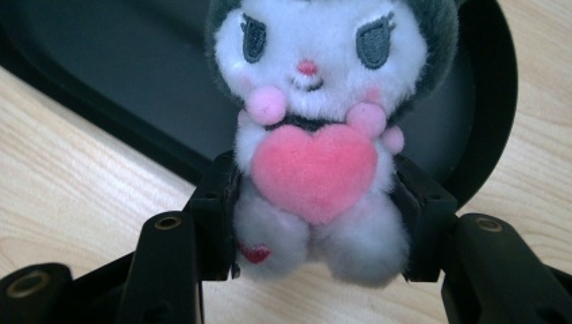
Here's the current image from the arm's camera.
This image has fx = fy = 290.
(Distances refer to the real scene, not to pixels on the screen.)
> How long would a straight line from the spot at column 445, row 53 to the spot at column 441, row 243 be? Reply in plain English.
The straight-line distance between the spot at column 445, row 53 and the spot at column 441, row 243 is 5.0 cm.
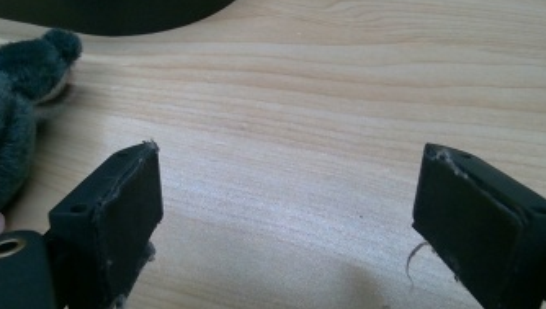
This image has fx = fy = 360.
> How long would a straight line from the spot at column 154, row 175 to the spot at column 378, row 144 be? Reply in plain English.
The straight-line distance between the spot at column 154, row 175 and the spot at column 378, row 144 is 9.6 cm.
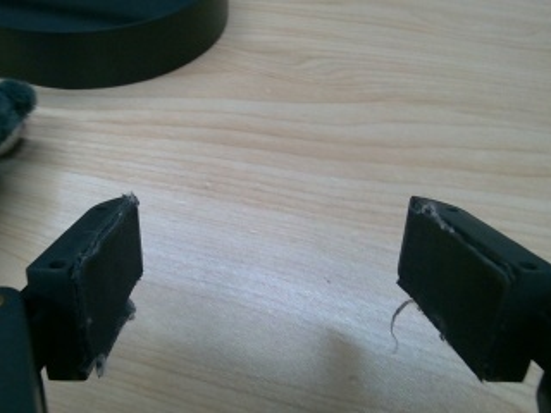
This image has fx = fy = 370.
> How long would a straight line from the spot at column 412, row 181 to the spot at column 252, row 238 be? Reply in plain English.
The straight-line distance between the spot at column 412, row 181 and the spot at column 252, row 238 is 7.4 cm.
